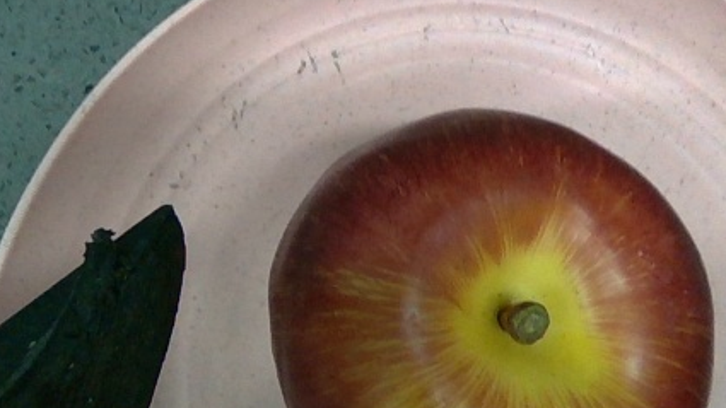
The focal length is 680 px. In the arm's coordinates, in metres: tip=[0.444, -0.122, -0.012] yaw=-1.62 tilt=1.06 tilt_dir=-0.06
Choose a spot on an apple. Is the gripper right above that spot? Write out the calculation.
Apple: pixel (492, 323)
Spot straight below the gripper: (466, 236)
Offset right in the picture ≈ 0.004 m
Offset up in the picture ≈ -0.012 m
Picture right, in the arm's axes = (cos(yaw), sin(yaw)) = (cos(-1.62), sin(-1.62)) = (-0.049, -0.999)
Picture up, in the arm's axes = (-sin(yaw), cos(yaw)) = (0.999, -0.049)
Move = offset right · picture right + offset up · picture up = 0.004 · (-0.049, -0.999) + (-0.012) · (0.999, -0.049) = (-0.012, -0.003) m
Goal = tip + move = (0.444, -0.122) + (-0.012, -0.003) = (0.432, -0.125) m
Distance to move = √((-0.012)² + (-0.003)²) = 0.012 m
Lined up (within 0.02 m)? 0.012 < 0.02, so yes
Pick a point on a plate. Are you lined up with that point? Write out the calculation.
Plate: pixel (363, 31)
Spot straight below the gripper: (466, 236)
Offset right in the picture ≈ -0.018 m
Offset up in the picture ≈ 0.077 m
Picture right, in the arm's axes = (cos(yaw), sin(yaw)) = (cos(-1.62), sin(-1.62)) = (-0.049, -0.999)
Picture up, in the arm's axes = (-sin(yaw), cos(yaw)) = (0.999, -0.049)
Move = offset right · picture right + offset up · picture up = -0.018 · (-0.049, -0.999) + 0.077 · (0.999, -0.049) = (0.078, 0.014) m
Goal = tip + move = (0.444, -0.122) + (0.078, 0.014) = (0.522, -0.108) m
Distance to move = √(0.078² + 0.014²) = 0.079 m
Lined up (within 0.02 m)? 0.079 ≥ 0.02, so no
